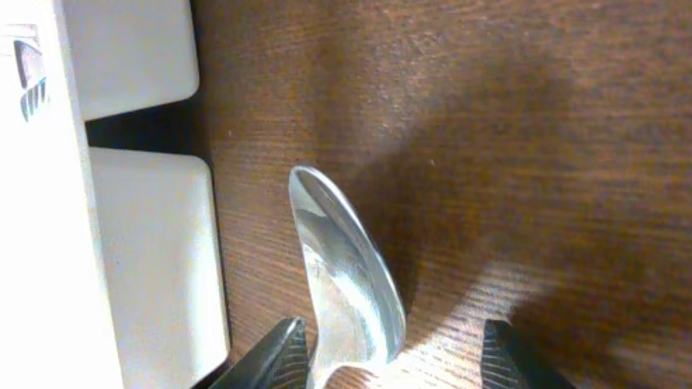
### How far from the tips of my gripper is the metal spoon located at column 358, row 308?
The metal spoon located at column 358, row 308 is 23 millimeters away.

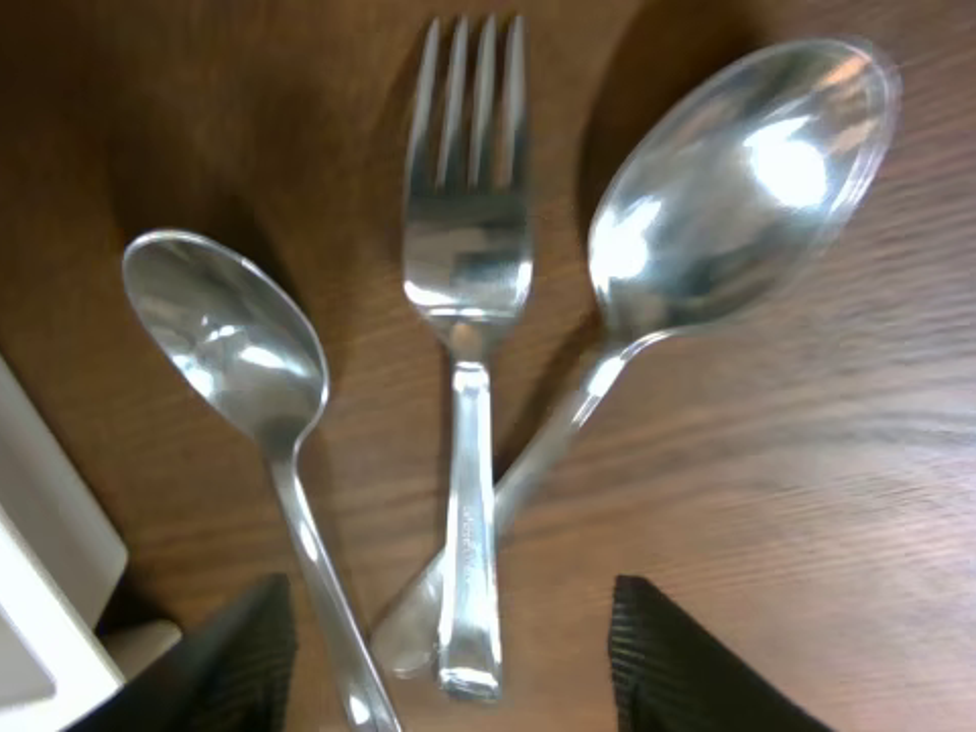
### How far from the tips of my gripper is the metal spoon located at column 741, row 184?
The metal spoon located at column 741, row 184 is 90 millimeters away.

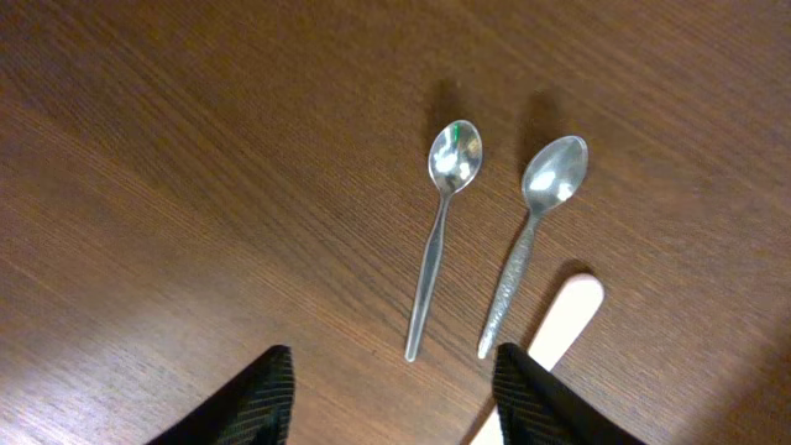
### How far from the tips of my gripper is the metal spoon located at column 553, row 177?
The metal spoon located at column 553, row 177 is 150 millimeters away.

